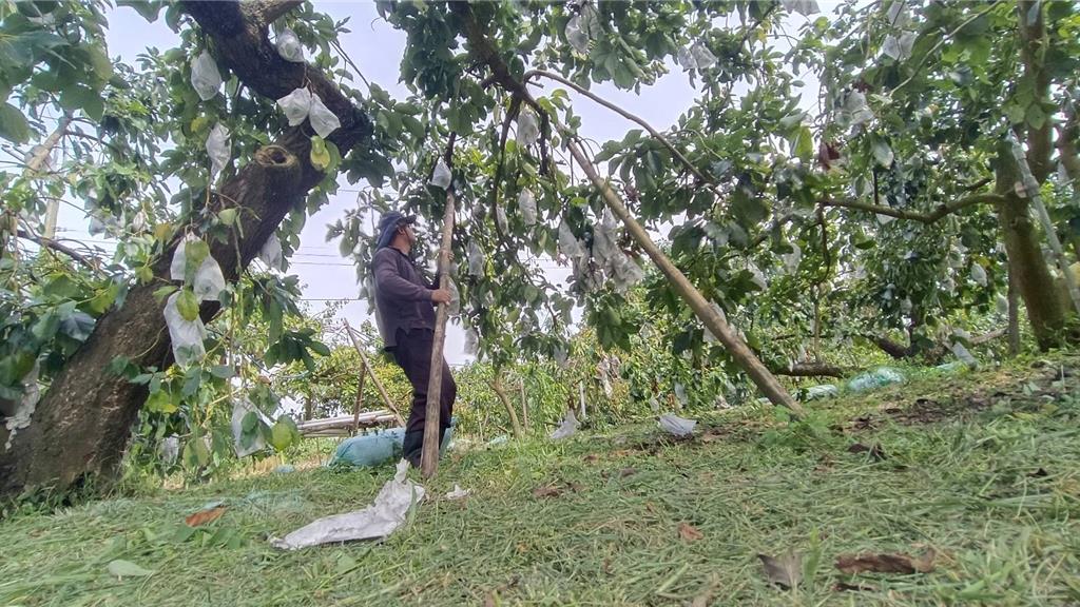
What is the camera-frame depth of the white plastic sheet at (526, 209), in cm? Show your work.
Edge pixels: (525, 187), (530, 225)
Real span across the line of sight ~ 17.7 cm
Span in the image = sqrt((530 - 525)**2 + (225 - 187)**2) = 38 px
Focal length ~ 520 px
Distance from the camera = focal length * real span / span in the image = 520 * 17.7 / 38 = 242.2 cm
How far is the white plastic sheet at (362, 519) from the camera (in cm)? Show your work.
Edge pixels: (276, 547), (409, 465)
Real span across the line of sight ~ 37.2 cm
Span in the image = sqrt((409 - 276)**2 + (547 - 465)**2) = 156 px
Distance from the camera = focal length * real span / span in the image = 520 * 37.2 / 156 = 124.0 cm
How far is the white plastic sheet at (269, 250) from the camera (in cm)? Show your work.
Edge pixels: (272, 233), (272, 268)
Real span across the line of sight ~ 15.0 cm
Span in the image = 268 - 233 = 35 px
Distance from the camera = focal length * real span / span in the image = 520 * 15.0 / 35 = 222.9 cm
